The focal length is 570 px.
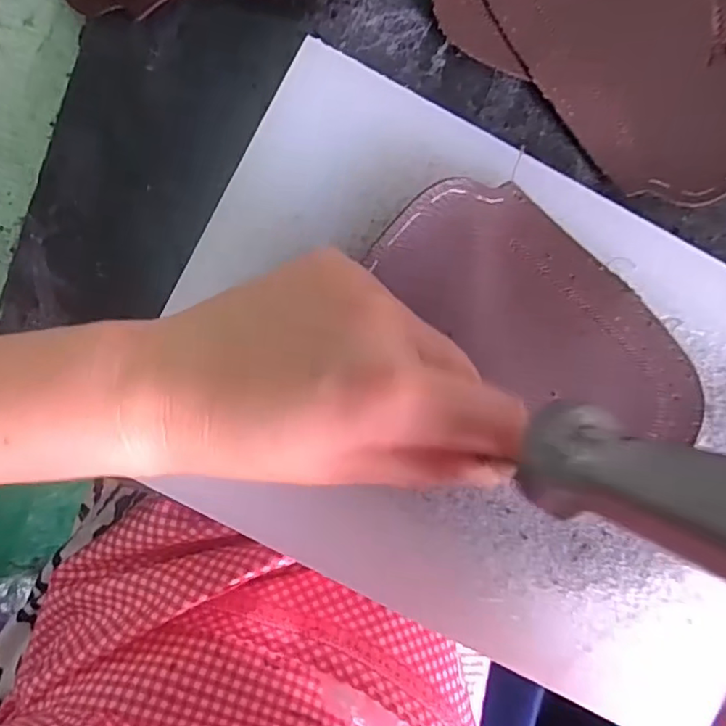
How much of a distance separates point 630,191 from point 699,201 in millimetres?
29

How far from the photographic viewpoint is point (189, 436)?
0.167 meters

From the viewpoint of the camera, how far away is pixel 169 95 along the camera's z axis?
243 mm

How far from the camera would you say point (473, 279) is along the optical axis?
0.241 meters

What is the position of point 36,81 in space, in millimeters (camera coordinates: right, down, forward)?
(-162, -140, 251)

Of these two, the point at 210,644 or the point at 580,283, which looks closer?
the point at 580,283

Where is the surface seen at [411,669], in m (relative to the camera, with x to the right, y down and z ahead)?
(0.025, 0.177, 0.350)

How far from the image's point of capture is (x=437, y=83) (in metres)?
0.262

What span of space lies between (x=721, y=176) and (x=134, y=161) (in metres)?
0.265

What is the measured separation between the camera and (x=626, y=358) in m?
0.258

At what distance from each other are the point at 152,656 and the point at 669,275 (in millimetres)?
329

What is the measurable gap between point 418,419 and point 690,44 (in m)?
0.231

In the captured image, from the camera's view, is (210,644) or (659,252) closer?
(659,252)

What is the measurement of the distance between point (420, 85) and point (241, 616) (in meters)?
0.309

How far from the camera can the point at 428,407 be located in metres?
0.162

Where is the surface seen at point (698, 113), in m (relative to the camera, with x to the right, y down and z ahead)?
(0.147, -0.113, 0.273)

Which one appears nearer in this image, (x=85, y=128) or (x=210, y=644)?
(x=85, y=128)

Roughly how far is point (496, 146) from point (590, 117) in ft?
0.191

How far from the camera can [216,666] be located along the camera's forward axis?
1.062 ft

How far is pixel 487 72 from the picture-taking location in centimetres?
26.6

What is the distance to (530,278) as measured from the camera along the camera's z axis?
9.75 inches

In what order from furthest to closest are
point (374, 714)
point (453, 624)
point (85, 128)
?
1. point (374, 714)
2. point (453, 624)
3. point (85, 128)

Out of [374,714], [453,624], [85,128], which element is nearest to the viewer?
[85,128]
